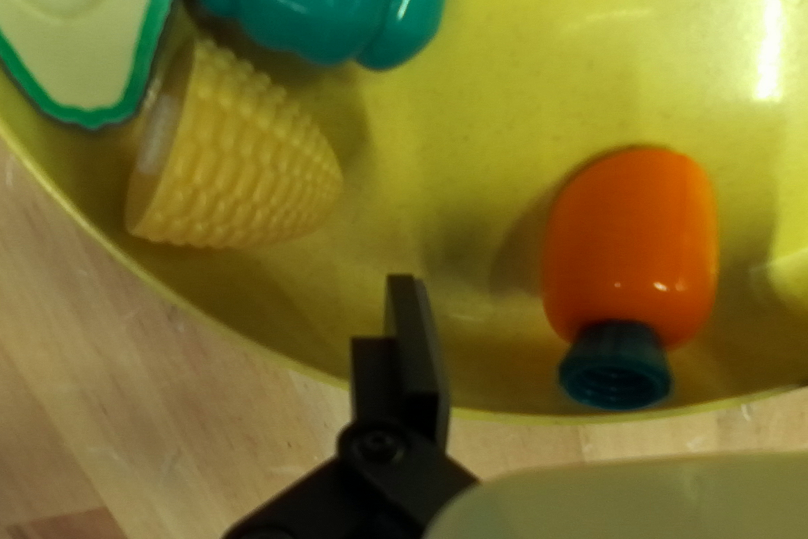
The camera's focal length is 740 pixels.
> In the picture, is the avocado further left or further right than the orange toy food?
left
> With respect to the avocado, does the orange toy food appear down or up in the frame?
down
